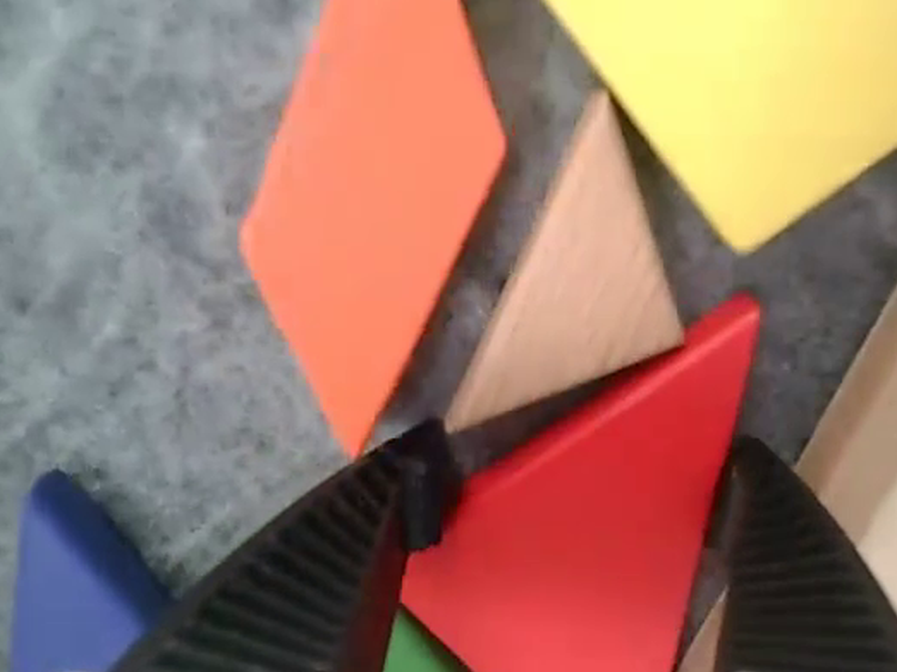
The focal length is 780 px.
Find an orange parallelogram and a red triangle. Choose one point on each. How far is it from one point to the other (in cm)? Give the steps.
Orange parallelogram: at (373, 251), depth ≈ 10.1 cm
Red triangle: at (597, 518), depth ≈ 11.7 cm
Gap in the image plane ≈ 5.0 cm
Depth gap = 11.7 − 10.1 = 1.6 cm
Straight-line distance = √(gap in the image plane² + depth gap²) = √(5.0² + 1.6²) = 5.2 cm
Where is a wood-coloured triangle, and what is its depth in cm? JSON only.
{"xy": [579, 284], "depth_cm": 10.3}
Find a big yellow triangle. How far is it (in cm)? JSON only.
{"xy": [760, 36], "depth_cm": 9.0}
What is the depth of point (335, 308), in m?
0.103
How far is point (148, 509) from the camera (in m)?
0.127
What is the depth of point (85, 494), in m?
0.125
